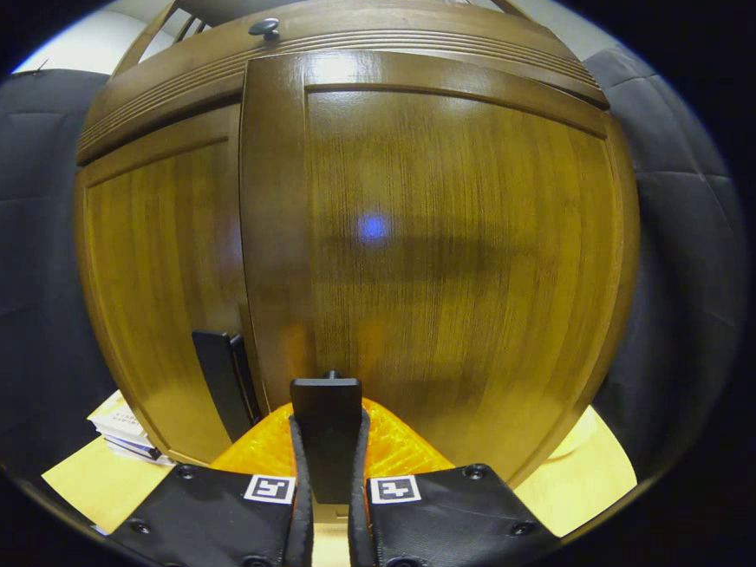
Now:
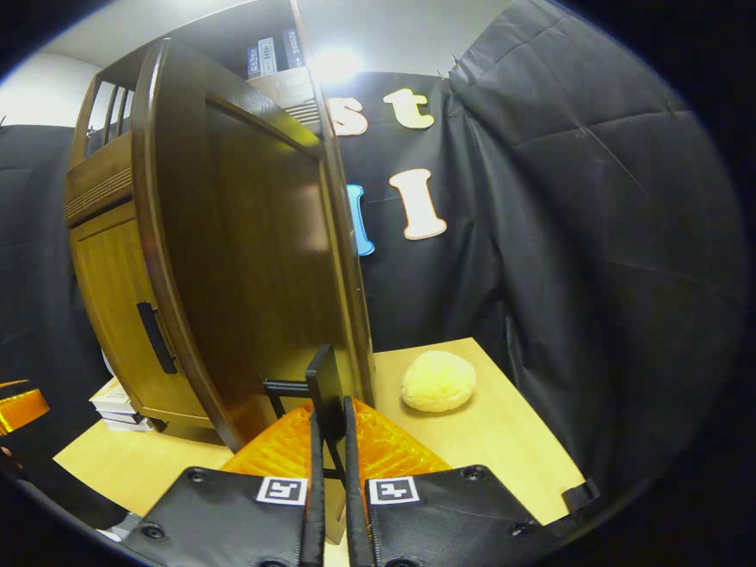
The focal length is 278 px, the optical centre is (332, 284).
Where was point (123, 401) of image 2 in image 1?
[135, 429]
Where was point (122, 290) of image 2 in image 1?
[156, 288]
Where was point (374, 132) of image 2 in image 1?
hidden
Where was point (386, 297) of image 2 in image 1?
hidden
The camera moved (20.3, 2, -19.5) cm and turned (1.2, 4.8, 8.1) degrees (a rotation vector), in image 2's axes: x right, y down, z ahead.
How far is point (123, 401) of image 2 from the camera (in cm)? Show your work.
In image 1: (135, 429)
Lens distortion: too large to triangulate
Depth by eye ≈ 50.5 cm
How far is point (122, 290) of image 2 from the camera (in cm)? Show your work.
In image 1: (156, 288)
Lens distortion: too large to triangulate
Depth by eye ≈ 39.2 cm
